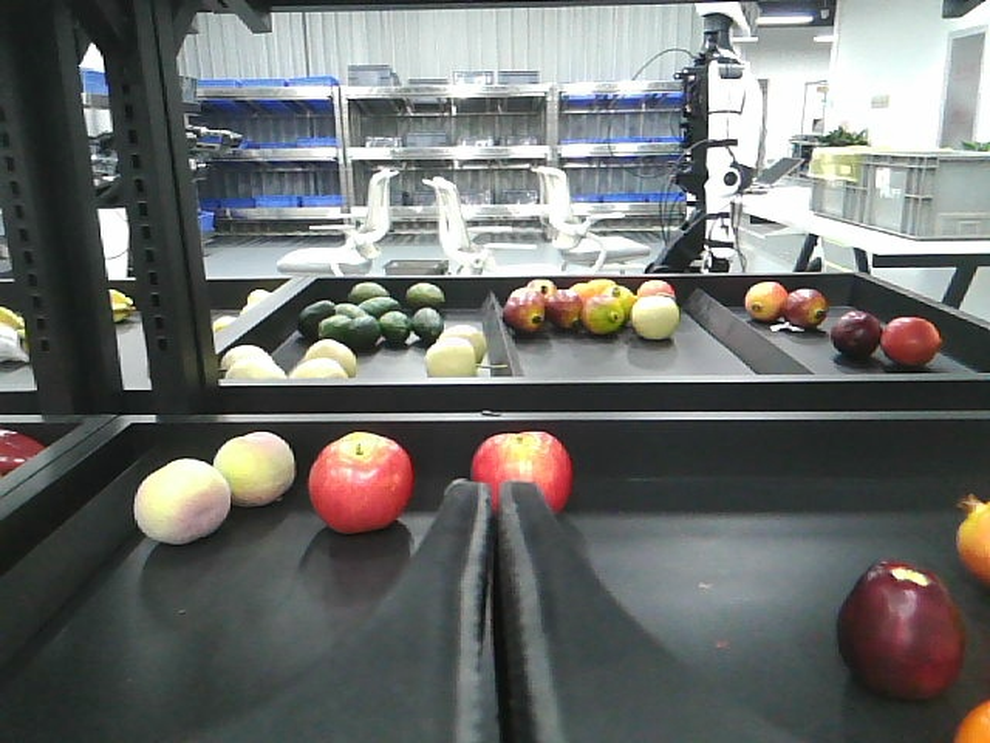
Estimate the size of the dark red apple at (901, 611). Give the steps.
True span ≈ 8.6 cm
Edges: (901, 562), (901, 698)
Span in the image = 698 - 562 = 136 px
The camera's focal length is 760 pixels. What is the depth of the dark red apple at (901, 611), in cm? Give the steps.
Depth = focal length × true span / span in the image = 760 × 8.6 / 136 = 48.1 cm
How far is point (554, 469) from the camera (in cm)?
72.8
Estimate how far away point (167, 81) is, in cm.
81.9
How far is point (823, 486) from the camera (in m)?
0.832
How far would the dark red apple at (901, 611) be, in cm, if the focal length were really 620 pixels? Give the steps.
Depth = focal length × true span / span in the image = 620 × 8.6 / 136 = 39.2 cm
